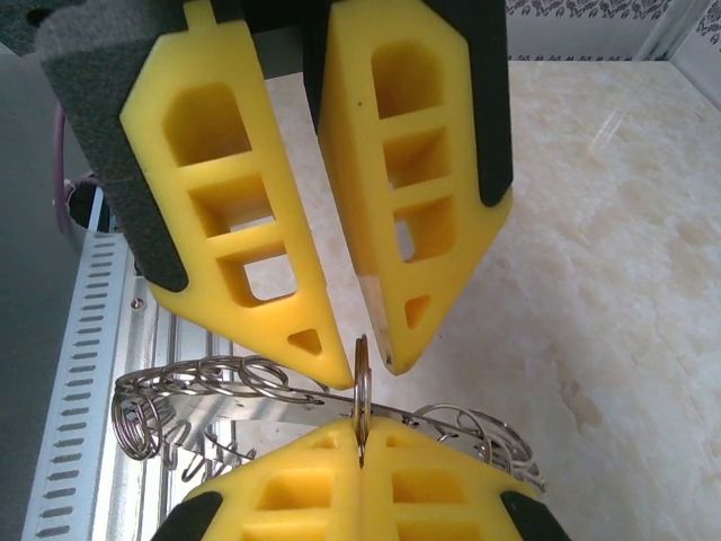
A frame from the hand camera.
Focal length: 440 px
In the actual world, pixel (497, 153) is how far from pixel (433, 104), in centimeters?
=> About 1.4 cm, straight-line.
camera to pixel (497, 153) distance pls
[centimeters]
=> Around 7.5 cm.
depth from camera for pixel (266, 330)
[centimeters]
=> 7.5 cm or so.
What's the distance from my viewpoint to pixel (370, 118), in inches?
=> It's roughly 2.7 in from the lens.
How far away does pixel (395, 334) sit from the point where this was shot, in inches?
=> About 3.2 in from the camera.
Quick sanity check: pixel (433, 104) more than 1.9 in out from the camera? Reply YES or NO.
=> YES
